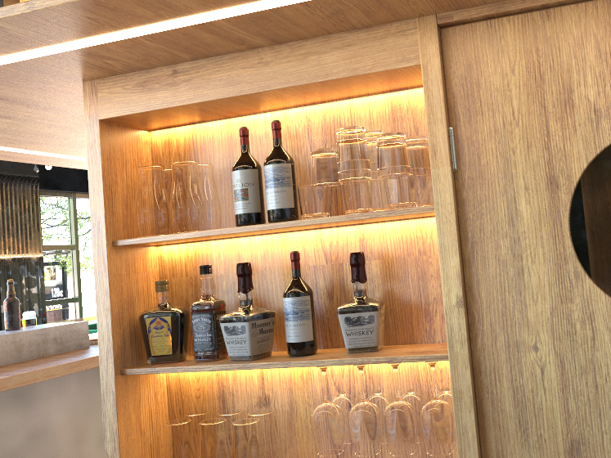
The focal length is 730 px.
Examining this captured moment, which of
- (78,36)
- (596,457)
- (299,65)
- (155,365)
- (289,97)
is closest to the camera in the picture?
(596,457)

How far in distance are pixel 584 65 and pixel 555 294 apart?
1.85ft

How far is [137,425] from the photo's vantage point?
2.29 metres

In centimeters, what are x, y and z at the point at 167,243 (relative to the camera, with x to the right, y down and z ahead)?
(-43, 4, 237)

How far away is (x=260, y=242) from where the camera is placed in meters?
2.30

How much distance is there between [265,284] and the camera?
2288mm

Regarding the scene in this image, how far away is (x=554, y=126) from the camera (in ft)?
5.62

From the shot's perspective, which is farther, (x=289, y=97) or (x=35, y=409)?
(x=35, y=409)

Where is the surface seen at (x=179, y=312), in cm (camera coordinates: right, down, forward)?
(-37, 25, 226)

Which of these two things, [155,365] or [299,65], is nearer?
[299,65]

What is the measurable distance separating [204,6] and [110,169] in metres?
0.77

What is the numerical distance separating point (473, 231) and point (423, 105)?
464mm

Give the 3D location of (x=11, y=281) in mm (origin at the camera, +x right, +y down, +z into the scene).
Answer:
(-1576, 281, 4193)

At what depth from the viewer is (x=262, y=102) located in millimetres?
2165

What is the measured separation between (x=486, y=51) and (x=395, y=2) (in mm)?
270

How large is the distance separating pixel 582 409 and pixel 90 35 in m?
1.50

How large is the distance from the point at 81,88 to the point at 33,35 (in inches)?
21.1

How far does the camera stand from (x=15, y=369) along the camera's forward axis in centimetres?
361

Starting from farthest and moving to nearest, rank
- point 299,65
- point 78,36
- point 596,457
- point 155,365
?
1. point 155,365
2. point 299,65
3. point 78,36
4. point 596,457

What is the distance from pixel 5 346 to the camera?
3856mm

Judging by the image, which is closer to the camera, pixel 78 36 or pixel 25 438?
pixel 78 36

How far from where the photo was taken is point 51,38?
1.86 meters

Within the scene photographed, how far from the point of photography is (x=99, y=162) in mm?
2255
